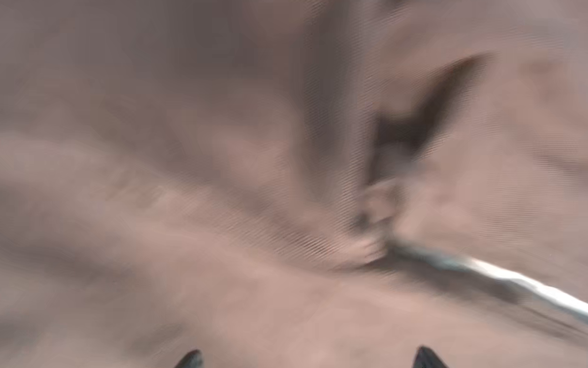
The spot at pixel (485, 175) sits 8 inches from the camera.
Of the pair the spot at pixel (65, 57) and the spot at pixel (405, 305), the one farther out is the spot at pixel (405, 305).
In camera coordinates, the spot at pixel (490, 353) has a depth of 9 inches.
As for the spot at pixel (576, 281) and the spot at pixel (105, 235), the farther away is the spot at pixel (576, 281).
